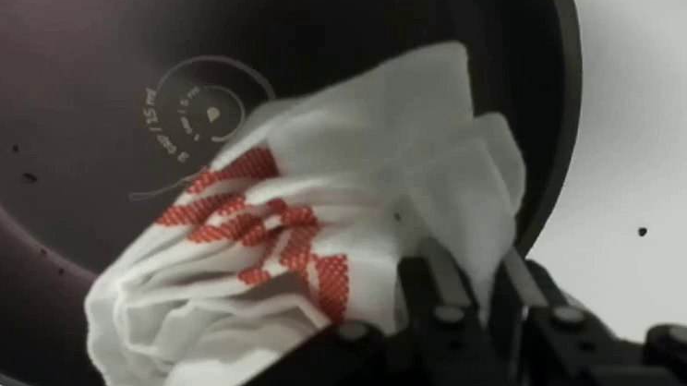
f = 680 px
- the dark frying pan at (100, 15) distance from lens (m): 0.287
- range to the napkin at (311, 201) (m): 0.168
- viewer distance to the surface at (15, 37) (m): 0.286
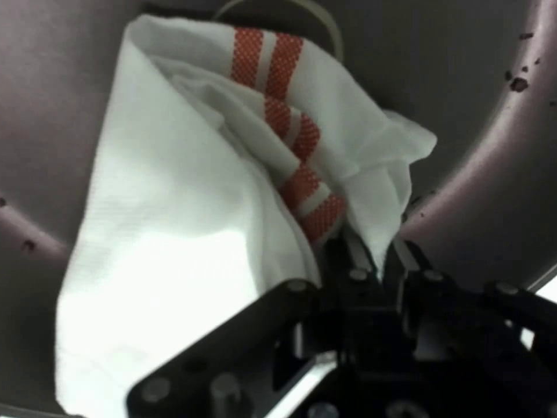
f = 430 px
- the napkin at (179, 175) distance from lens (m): 0.152
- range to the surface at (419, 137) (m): 0.173
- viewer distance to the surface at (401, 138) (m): 0.168
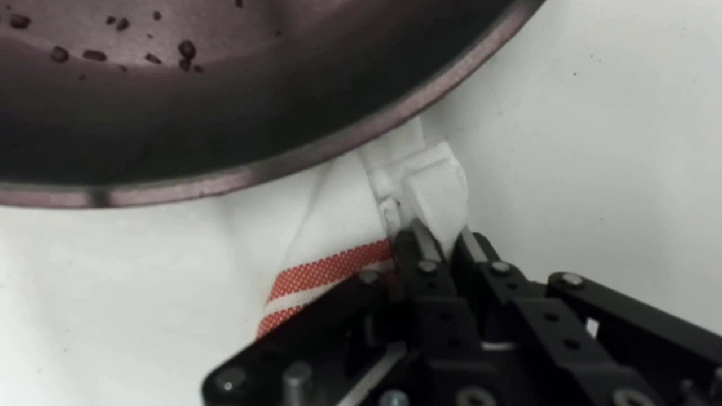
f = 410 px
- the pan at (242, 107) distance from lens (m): 0.146
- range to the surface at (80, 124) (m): 0.136
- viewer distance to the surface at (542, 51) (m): 0.176
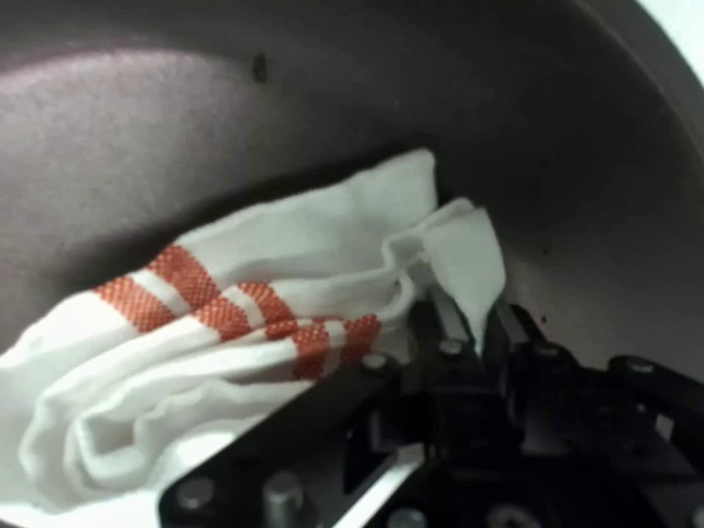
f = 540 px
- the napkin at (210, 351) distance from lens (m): 0.156
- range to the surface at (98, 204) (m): 0.148
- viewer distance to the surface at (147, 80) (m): 0.136
